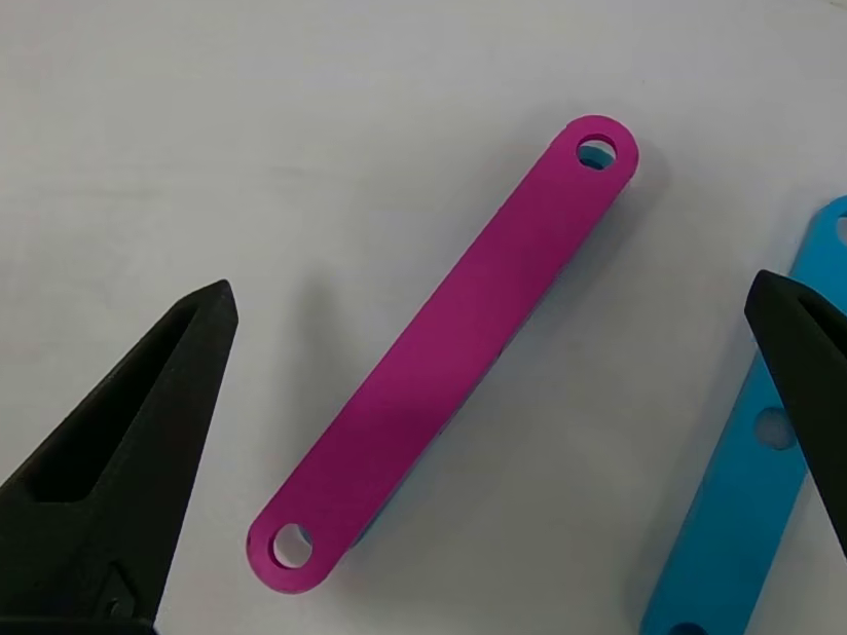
Q: Edge to edge, how wide is the pink bar at pixel (350,473) in centimeters?
A: 2.0 centimetres.
Q: longest dimension the pink bar at pixel (350,473)
In centimeters, please.
A: 13.2 centimetres.
Q: camera to the pink bar at pixel (350,473) distance pls
In centimeters, please.
A: 14.6 centimetres.
